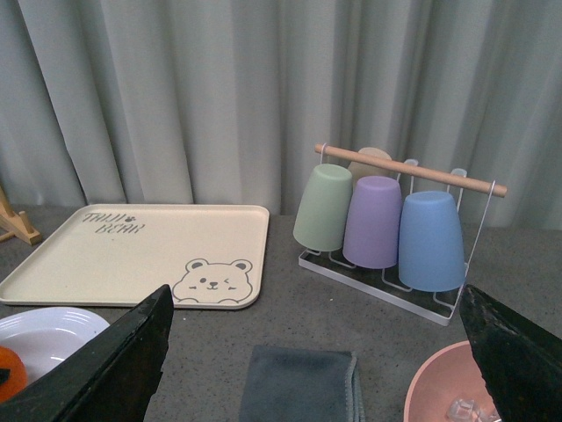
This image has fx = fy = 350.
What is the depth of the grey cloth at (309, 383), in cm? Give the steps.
Real size ≈ 11.8 cm
Opposite edges: (246, 383), (358, 383)
Apparent size = 358 − 246 = 112 px
Depth = focal length × real size / apparent size = 350 × 11.8 / 112 = 36.9 cm
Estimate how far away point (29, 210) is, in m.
0.718
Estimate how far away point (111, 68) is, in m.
0.585
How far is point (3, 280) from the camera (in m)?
0.541
